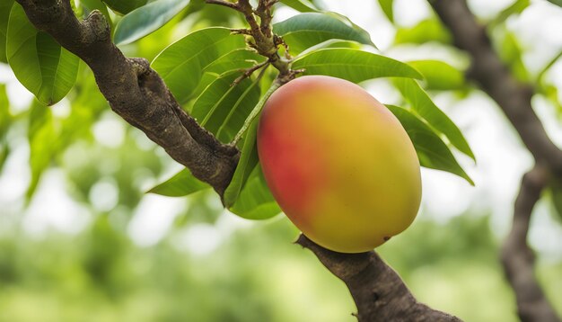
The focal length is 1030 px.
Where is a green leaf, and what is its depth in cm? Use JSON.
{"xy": [353, 65], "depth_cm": 66.8}
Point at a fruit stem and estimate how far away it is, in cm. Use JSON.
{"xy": [256, 111], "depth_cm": 62.7}
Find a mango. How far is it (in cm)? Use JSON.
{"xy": [338, 164], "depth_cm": 60.0}
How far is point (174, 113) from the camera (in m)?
0.611
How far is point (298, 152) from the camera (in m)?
0.609
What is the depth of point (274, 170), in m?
0.622
